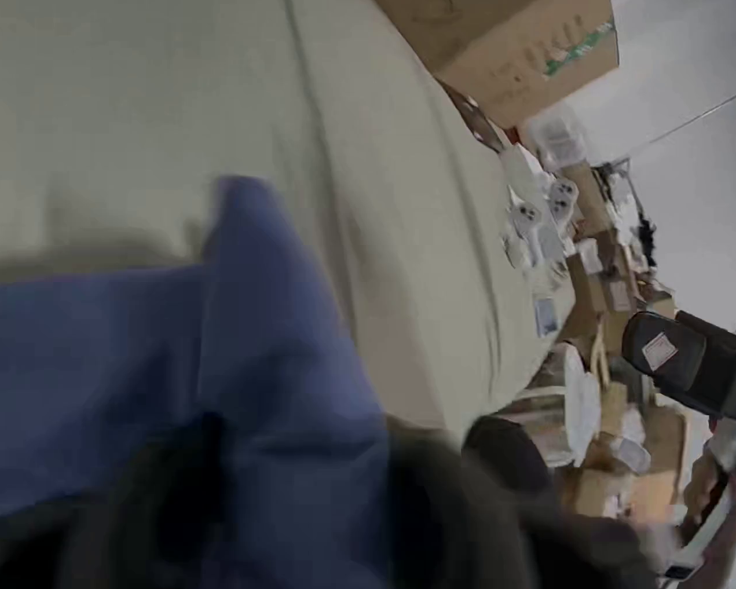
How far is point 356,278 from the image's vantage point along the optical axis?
229 millimetres

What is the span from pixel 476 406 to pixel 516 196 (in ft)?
1.70

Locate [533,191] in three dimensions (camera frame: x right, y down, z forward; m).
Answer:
(0.375, -0.218, 0.664)

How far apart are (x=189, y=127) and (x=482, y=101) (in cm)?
84.2

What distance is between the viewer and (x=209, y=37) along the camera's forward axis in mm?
187

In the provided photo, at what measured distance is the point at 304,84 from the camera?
0.25 meters

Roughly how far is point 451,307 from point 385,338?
11.1cm

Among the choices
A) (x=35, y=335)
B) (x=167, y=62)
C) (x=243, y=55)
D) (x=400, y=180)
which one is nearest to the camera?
(x=35, y=335)

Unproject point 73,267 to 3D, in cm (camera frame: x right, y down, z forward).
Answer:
(-12.3, -1.1, 10.0)

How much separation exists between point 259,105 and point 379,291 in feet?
0.54

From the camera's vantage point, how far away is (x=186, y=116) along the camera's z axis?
15.9cm

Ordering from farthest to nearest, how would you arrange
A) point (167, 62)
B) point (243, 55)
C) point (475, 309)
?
point (475, 309) → point (243, 55) → point (167, 62)

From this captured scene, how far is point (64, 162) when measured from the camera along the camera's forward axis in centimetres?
10.1

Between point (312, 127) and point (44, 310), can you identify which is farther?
point (312, 127)

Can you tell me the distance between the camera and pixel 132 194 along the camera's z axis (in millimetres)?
127

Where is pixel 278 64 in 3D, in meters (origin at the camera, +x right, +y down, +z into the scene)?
(-0.068, -0.203, 0.235)

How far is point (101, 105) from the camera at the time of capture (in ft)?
0.39

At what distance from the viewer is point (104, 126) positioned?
119 mm

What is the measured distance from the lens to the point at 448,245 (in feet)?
1.15

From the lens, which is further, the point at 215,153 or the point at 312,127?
the point at 312,127

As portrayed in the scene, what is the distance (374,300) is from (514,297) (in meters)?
0.33

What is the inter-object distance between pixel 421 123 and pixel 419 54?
0.35 metres

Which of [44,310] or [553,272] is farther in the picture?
[553,272]
